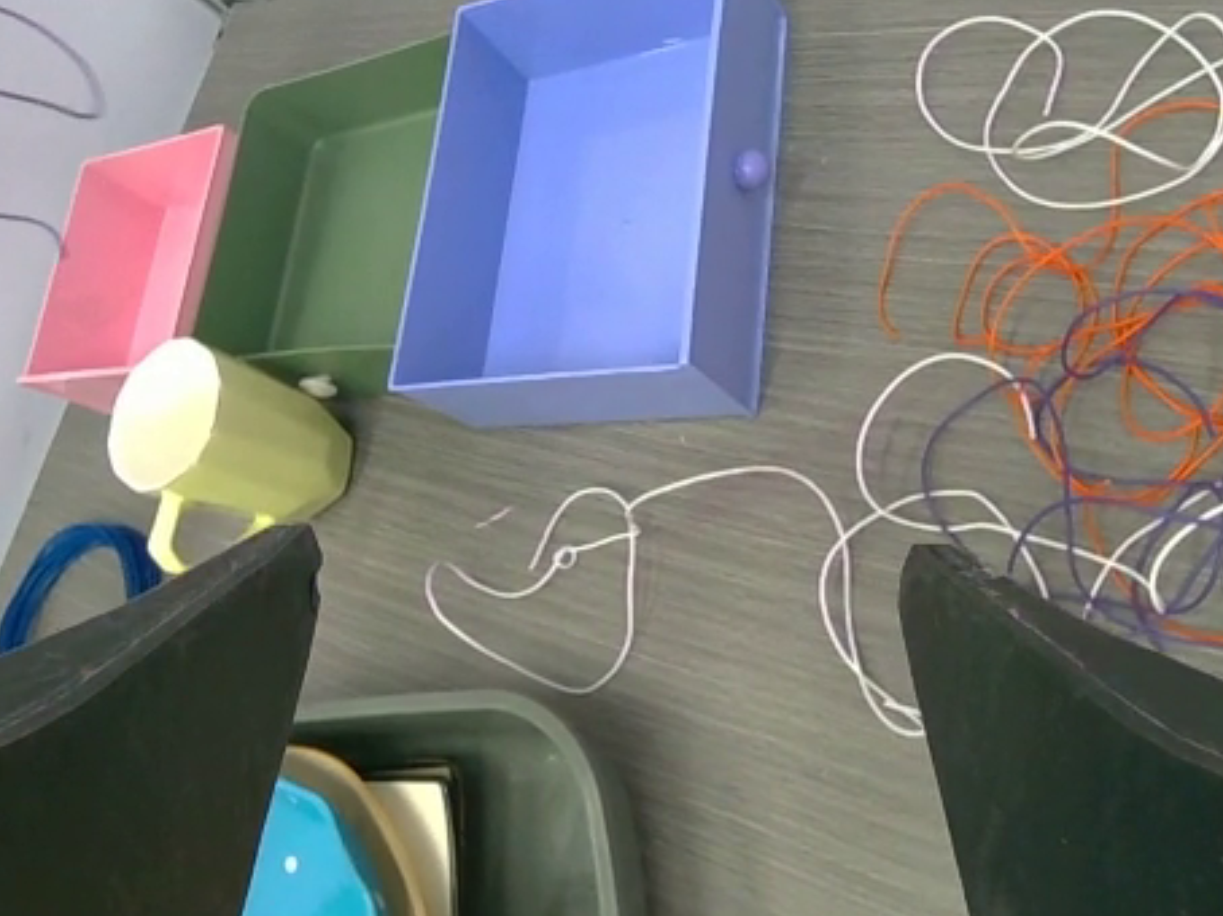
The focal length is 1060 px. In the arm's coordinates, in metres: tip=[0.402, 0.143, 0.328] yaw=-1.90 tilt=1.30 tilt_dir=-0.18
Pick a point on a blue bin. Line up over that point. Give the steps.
Blue bin: at (599, 208)
Where the gripper would land: (1008, 755)
Offset right in the image ≈ -0.174 m
Offset up in the image ≈ 0.293 m
Image right, in the arm's axes = (cos(yaw), sin(yaw)) = (cos(-1.90), sin(-1.90)) = (-0.323, -0.946)
Image up, in the arm's axes = (-sin(yaw), cos(yaw)) = (0.946, -0.323)
Move = offset right · image right + offset up · image up = -0.174 · (-0.323, -0.946) + 0.293 · (0.946, -0.323) = (0.333, 0.070) m
New position = tip + move = (0.402, 0.143) + (0.333, 0.070) = (0.735, 0.213) m
Distance to move = √(0.333² + 0.070²) = 0.340 m
Lined up before the move (within 0.02 m)? 0.340 ≥ 0.02, so no
